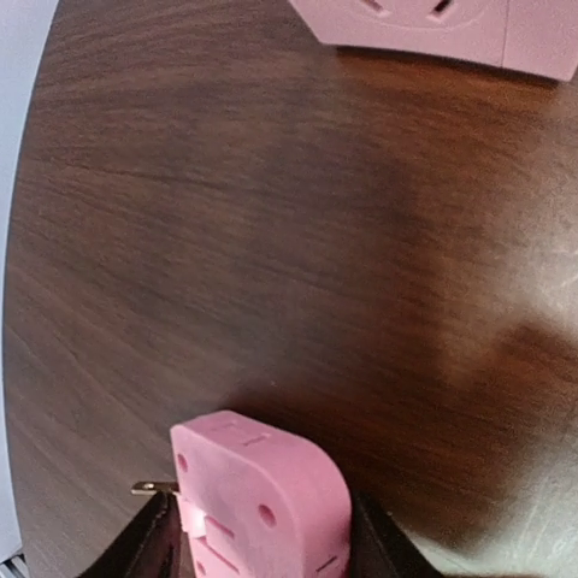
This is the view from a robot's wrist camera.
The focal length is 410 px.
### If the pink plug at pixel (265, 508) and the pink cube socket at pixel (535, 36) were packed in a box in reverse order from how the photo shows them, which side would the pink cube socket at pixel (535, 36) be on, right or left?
Left

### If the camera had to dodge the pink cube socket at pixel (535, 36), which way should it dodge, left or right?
Left

